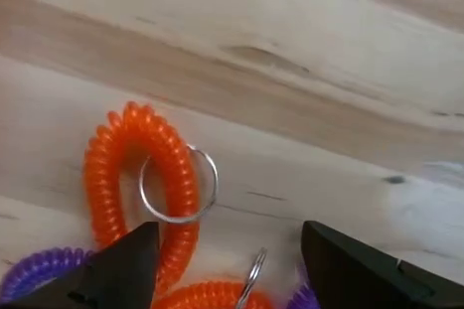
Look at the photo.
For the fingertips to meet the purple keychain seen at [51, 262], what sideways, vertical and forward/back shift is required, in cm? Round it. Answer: Left: 6 cm, down: 1 cm and back: 0 cm.
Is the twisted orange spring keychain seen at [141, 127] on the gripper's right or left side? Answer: Left.
